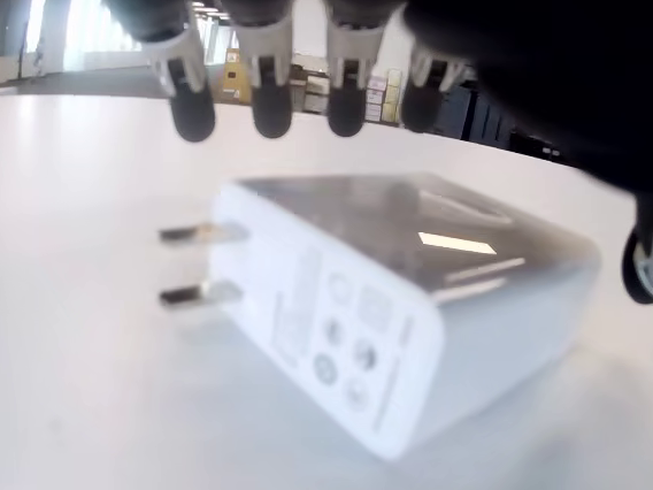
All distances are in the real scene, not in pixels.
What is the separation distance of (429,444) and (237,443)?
34mm

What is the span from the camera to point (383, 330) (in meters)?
0.068

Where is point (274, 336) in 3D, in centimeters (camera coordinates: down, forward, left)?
(1.7, 9.0, 1.0)

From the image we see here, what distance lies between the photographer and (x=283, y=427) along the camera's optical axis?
0.078 m

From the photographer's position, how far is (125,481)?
0.197 feet

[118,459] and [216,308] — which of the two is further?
[216,308]

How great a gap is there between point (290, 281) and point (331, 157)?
22.7 centimetres

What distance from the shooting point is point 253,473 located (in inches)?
2.65

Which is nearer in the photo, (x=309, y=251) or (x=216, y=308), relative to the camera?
(x=309, y=251)

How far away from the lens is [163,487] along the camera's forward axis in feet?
0.200

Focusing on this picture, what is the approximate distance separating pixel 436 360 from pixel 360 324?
1.3cm

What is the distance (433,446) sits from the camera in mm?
78

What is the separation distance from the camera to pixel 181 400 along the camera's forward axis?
80 mm

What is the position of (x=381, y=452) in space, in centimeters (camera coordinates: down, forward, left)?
(3.5, 7.4, -0.9)

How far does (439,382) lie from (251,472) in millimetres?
32

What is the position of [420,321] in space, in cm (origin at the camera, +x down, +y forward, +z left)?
(1.0, 6.3, -1.3)

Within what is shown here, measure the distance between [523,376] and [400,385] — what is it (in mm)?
45

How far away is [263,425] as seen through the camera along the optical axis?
7.8 cm

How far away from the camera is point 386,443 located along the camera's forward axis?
7.3cm
